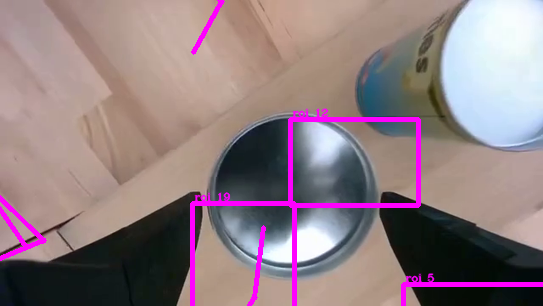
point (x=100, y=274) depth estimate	0.051 metres
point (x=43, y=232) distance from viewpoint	0.253 metres
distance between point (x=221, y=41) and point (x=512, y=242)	0.230 metres
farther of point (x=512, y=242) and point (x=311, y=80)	Point (x=311, y=80)
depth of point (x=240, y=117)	0.200 metres
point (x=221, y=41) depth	0.235 metres
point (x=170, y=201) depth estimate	0.205 metres
